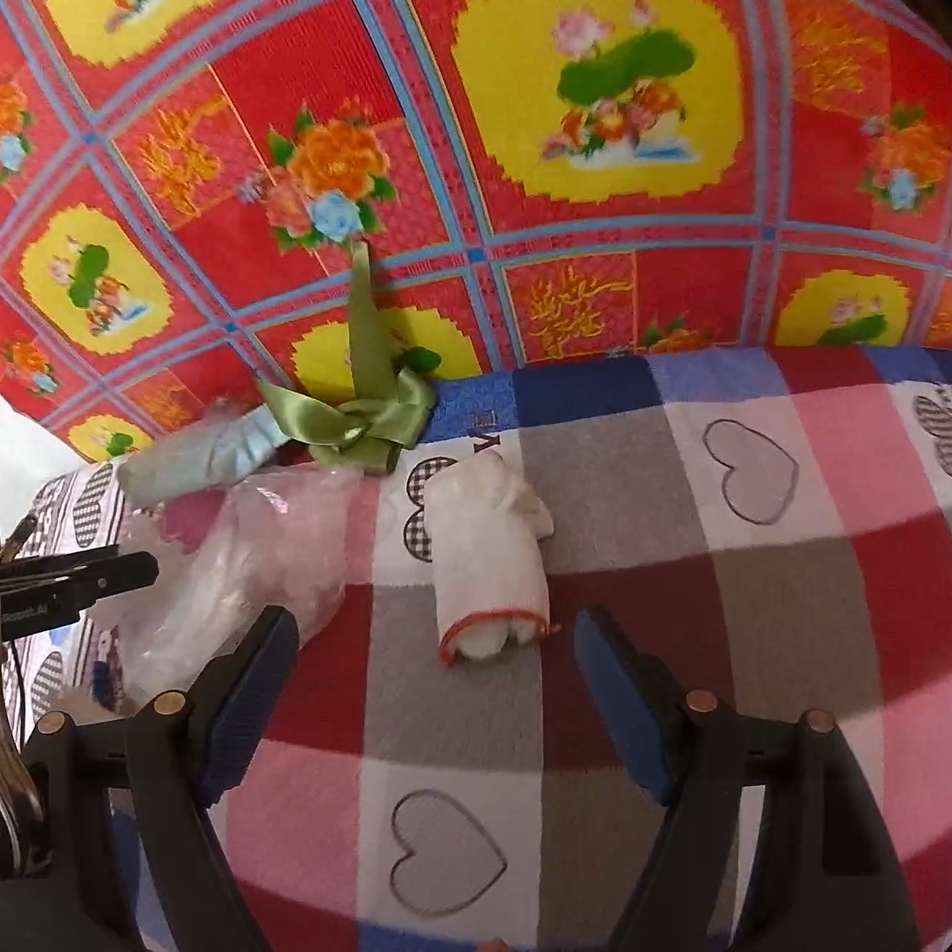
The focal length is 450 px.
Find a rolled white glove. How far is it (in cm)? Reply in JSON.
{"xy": [489, 564], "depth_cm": 16.2}
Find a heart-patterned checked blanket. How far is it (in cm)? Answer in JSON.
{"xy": [767, 586], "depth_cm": 14.3}
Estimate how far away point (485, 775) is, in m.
0.147
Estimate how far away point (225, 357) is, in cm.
25.9
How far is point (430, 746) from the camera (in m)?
0.159
